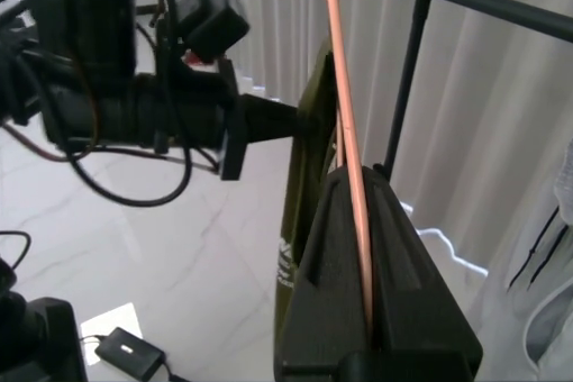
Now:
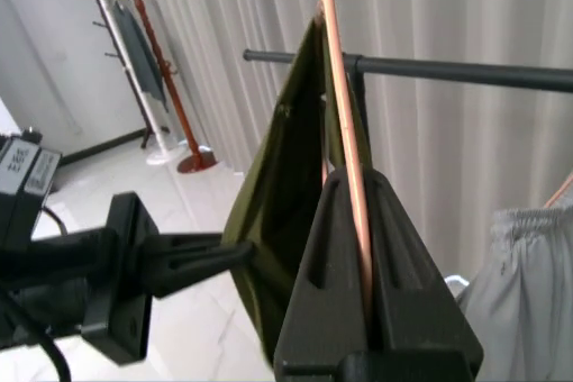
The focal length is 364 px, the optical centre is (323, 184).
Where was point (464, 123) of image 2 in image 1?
[497, 81]
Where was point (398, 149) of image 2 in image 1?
[420, 93]
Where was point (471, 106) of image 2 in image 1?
[510, 65]
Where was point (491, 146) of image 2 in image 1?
[516, 112]
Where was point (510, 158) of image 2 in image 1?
[530, 129]
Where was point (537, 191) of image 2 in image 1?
[545, 167]
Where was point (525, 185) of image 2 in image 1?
[535, 158]
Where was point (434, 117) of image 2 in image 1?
[468, 68]
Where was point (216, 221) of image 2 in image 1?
hidden
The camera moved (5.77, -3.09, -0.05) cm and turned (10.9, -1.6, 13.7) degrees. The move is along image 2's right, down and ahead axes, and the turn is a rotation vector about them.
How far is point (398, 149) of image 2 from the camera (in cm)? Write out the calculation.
In image 1: (420, 93)
Lens distortion: small
With the camera's turn undone = (420, 93) rotated by (-10.9, 1.6, -13.7) degrees = (412, 142)
Disparity in x = 412 - 398 = 14 px
Pixels from centre = 412 - 323 = 89 px
Depth = (focal length * move right - pixels from centre * move ahead) / disparity = (364 * 5.77 - 89 * (-0.05)) / 14 = (2100.28 - (-4.45)) / 14 = 2104.73 / 14 = 150.3 cm
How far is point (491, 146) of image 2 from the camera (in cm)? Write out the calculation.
In image 1: (516, 112)
Lens distortion: small
With the camera's turn undone = (516, 112) rotated by (-10.9, 1.6, -13.7) degrees = (509, 137)
Disparity in x = 509 - 491 = 18 px
Pixels from centre = 509 - 323 = 186 px
Depth = (focal length * move right - pixels from centre * move ahead) / disparity = (364 * 5.77 - 186 * (-0.05)) / 18 = (2100.28 - (-9.3)) / 18 = 2109.58 / 18 = 117.2 cm
